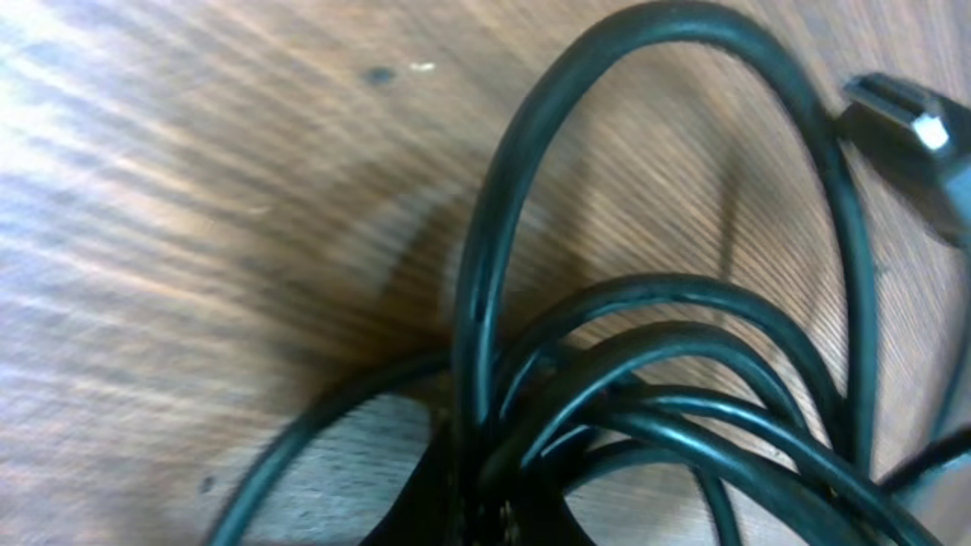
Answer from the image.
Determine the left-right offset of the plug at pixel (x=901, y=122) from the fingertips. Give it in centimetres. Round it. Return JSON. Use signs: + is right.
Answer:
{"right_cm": 8}
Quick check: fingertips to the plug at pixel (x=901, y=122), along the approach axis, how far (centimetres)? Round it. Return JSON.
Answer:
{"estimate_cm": 3}
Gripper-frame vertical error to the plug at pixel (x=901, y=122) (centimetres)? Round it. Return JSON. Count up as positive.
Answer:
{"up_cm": 6}
